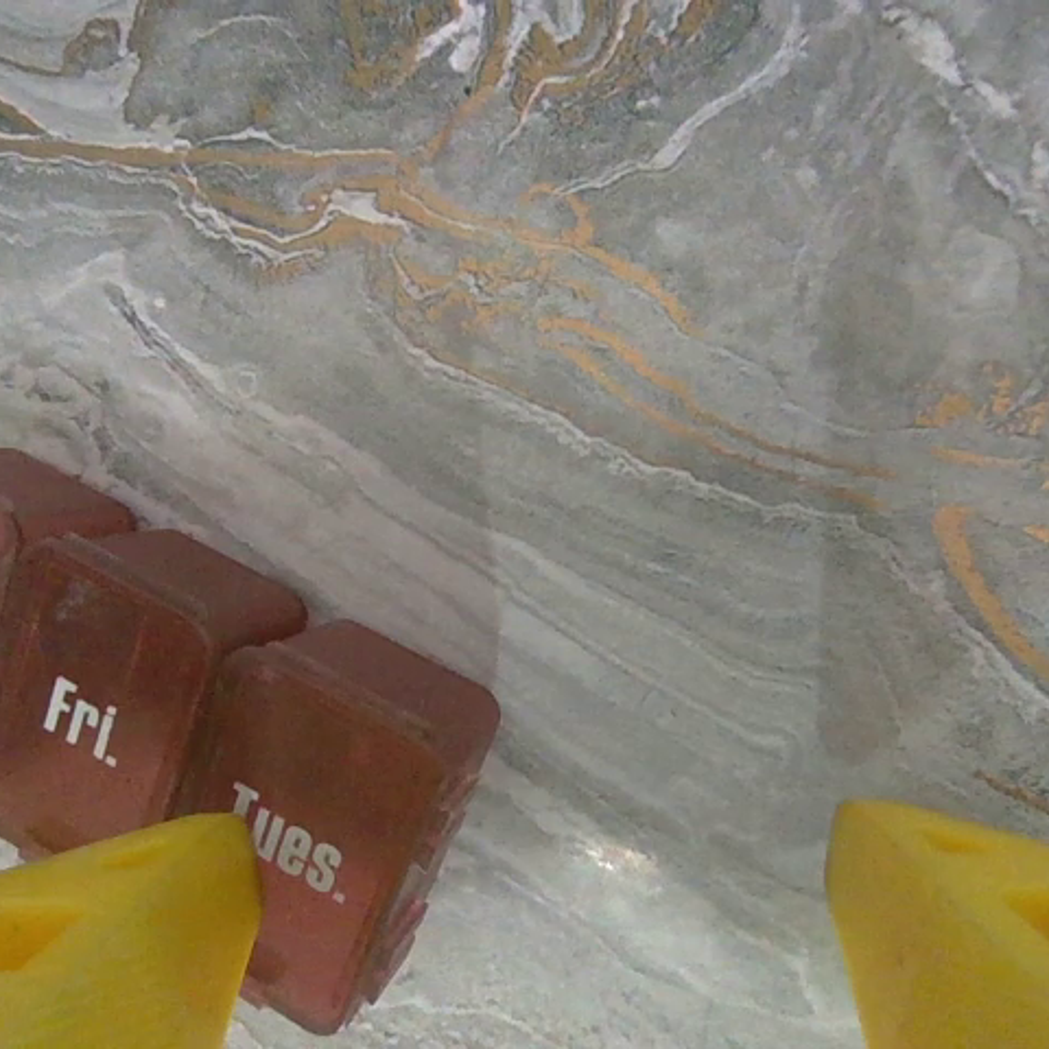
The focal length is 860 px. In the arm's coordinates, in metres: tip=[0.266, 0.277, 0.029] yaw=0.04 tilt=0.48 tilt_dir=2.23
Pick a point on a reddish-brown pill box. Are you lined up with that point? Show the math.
Reddish-brown pill box: at (342, 741)
Spot straight below the gripper: (573, 801)
Offset right in the picture ~ -0.020 m
Offset up in the picture ~ 0.013 m
Picture right, in the arm's axes = (cos(yaw), sin(yaw)) = (cos(0.04), sin(0.04)) = (0.999, 0.040)
Picture up, in the arm's axes = (-sin(yaw), cos(yaw)) = (-0.040, 0.999)
Move = offset right * picture right + offset up * picture up = -0.020 * (0.999, 0.040) + 0.013 * (-0.040, 0.999) = (-0.021, 0.012) m
Goal = tip + move = (0.266, 0.277) + (-0.021, 0.012) = (0.245, 0.289) m
Distance to move = sqrt((-0.021)**2 + 0.012**2) = 0.024 m
Lined up (within 0.02 m)? 0.024 >= 0.02, so no
